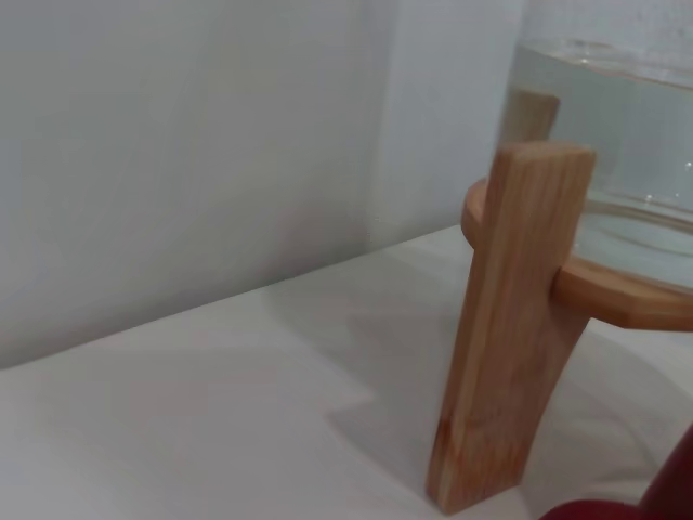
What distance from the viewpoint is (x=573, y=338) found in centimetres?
24.5

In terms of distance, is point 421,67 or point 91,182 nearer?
point 91,182

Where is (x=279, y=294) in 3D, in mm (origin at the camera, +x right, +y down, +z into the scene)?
(-35, 19, 393)

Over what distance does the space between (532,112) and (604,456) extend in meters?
0.159

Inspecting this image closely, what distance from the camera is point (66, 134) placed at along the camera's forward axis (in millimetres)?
289

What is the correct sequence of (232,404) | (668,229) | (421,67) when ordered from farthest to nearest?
(421,67)
(232,404)
(668,229)

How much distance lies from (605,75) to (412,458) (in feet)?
0.544

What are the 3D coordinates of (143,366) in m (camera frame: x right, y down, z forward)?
(-0.092, 0.049, 0.313)

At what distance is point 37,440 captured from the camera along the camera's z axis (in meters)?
0.262

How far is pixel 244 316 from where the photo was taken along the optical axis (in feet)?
1.197

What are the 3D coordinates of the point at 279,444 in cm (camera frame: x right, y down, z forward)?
(-2.5, 7.6, 27.6)

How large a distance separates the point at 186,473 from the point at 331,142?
223 mm

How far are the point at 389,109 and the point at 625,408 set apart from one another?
0.746 feet

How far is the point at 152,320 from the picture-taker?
363 millimetres

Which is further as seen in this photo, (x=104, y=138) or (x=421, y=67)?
(x=421, y=67)

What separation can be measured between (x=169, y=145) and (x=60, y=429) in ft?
0.462

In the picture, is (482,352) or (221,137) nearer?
(482,352)

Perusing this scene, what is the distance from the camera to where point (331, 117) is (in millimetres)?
397

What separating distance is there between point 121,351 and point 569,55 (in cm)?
23.6

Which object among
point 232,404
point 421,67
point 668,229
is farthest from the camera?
point 421,67

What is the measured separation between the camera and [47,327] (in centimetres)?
32.1

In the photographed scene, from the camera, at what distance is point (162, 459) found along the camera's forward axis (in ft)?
0.854

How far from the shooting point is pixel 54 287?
0.315 metres
